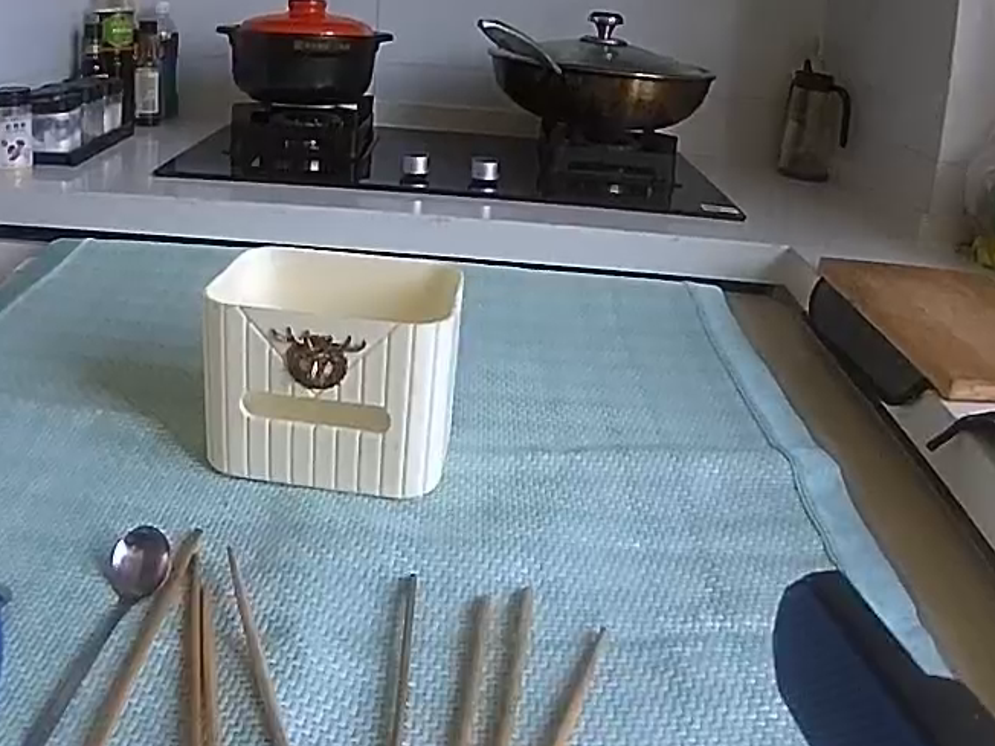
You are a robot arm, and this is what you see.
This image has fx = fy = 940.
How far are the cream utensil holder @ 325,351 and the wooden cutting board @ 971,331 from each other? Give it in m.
My estimate is 0.577 meters.
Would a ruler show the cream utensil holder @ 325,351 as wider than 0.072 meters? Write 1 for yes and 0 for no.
1
